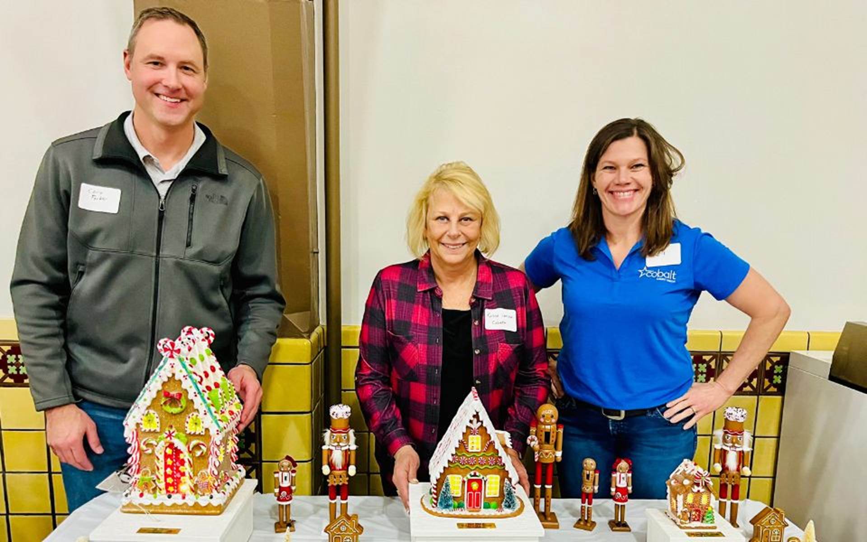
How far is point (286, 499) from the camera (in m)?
1.356
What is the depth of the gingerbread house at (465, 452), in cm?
127.1
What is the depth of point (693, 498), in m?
1.265
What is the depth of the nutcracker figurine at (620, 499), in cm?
138.8
